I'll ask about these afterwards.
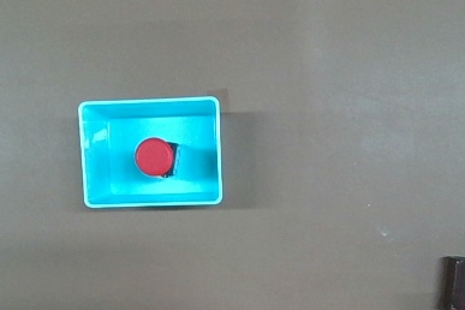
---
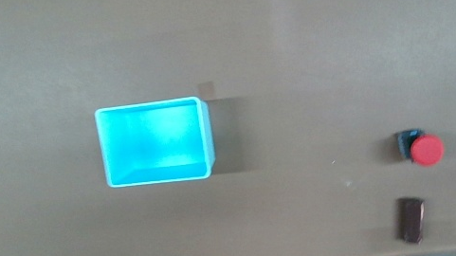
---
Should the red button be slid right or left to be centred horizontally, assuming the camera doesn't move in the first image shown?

Right

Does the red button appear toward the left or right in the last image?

Right

